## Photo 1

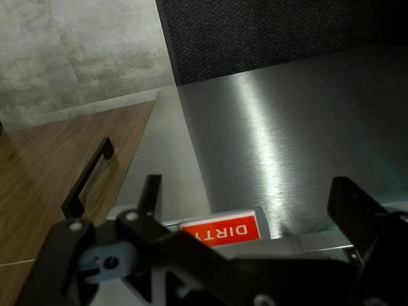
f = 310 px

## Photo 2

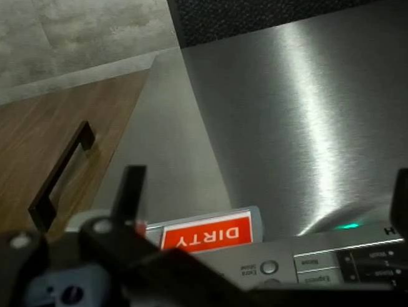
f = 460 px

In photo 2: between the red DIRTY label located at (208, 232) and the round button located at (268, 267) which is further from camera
the red DIRTY label

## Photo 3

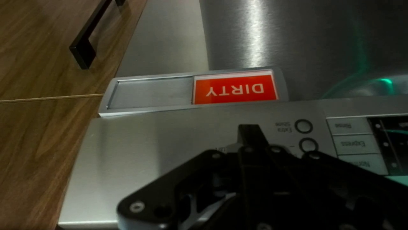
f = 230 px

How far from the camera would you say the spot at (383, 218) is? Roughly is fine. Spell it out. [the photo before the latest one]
thirty-six centimetres

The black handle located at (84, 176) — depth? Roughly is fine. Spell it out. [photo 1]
forty-seven centimetres

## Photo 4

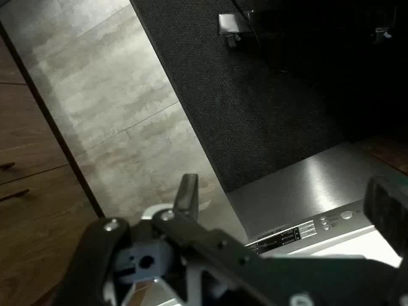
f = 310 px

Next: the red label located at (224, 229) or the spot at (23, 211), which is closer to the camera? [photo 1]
the red label located at (224, 229)

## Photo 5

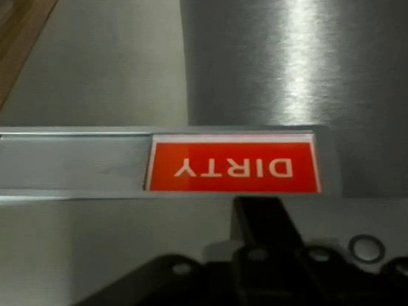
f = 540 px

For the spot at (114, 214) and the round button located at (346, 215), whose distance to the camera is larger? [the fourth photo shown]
the spot at (114, 214)

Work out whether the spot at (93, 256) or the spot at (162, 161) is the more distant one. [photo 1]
the spot at (162, 161)

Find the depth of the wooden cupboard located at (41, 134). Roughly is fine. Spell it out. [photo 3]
twenty-five centimetres

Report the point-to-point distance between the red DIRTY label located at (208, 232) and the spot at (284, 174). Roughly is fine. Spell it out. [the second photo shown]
eleven centimetres

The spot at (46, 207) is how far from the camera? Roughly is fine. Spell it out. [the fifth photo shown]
twenty-four centimetres

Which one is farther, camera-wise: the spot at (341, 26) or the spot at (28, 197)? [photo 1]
the spot at (341, 26)

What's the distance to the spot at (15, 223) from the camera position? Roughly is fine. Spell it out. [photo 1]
forty-five centimetres

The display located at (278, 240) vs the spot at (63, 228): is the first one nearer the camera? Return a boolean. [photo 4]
true

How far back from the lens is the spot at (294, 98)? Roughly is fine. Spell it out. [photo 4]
one hundred twenty-four centimetres

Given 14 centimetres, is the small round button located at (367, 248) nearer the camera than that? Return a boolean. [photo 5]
false

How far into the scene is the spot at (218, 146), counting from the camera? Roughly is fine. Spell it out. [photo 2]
fifty-four centimetres

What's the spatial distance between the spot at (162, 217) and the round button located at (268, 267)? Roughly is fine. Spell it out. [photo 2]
fourteen centimetres

